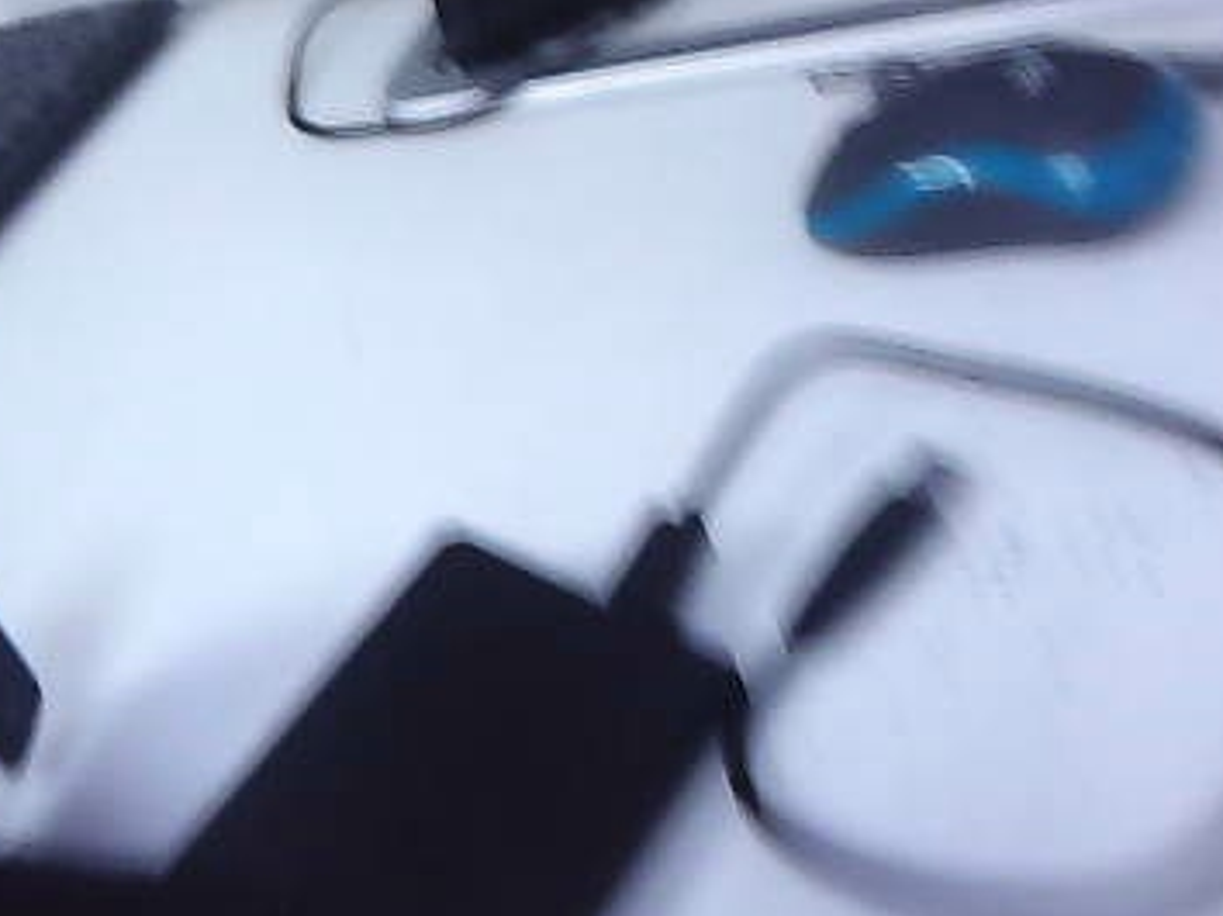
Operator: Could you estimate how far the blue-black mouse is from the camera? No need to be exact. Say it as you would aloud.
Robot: fourteen inches
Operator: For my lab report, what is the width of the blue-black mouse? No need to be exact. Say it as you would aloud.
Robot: two inches
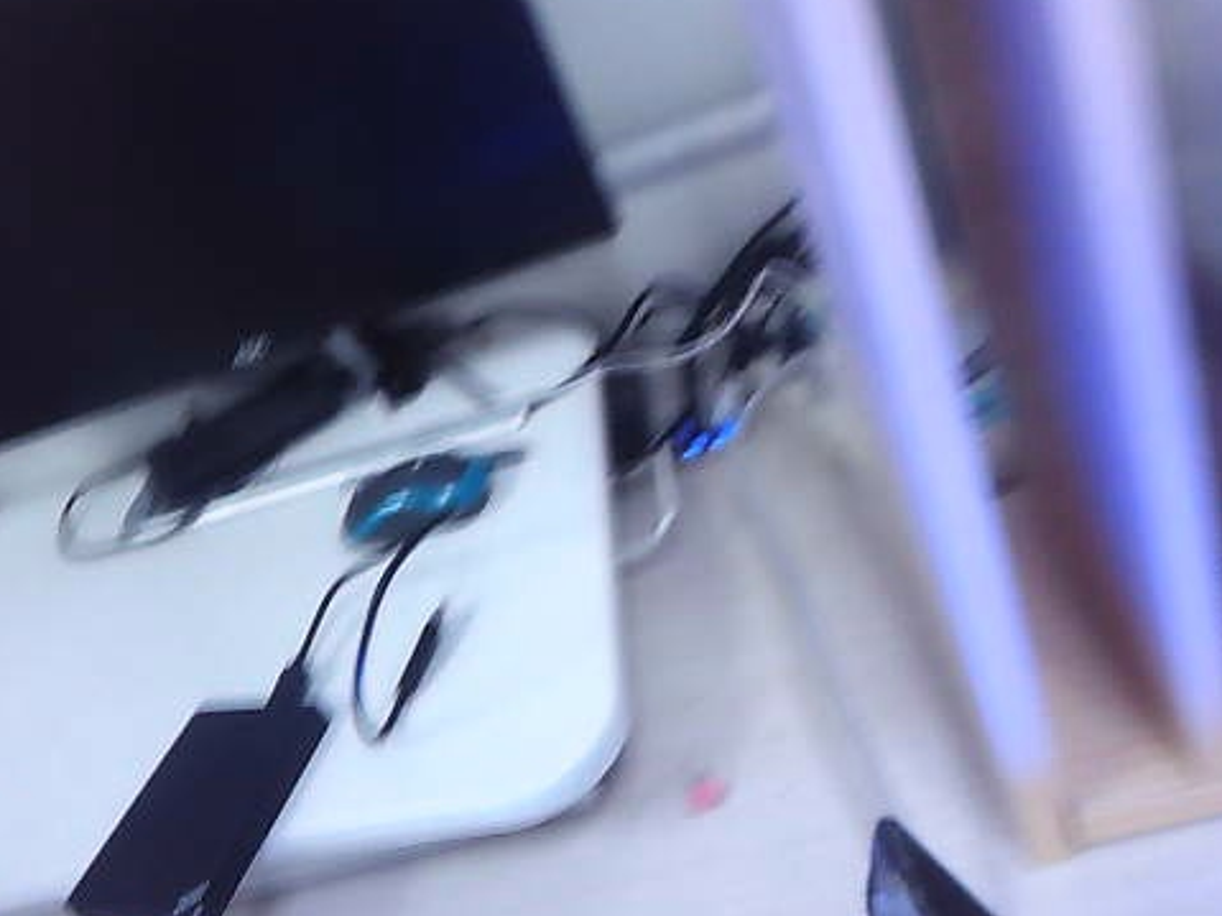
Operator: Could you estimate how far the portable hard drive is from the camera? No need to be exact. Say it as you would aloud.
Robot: twenty inches
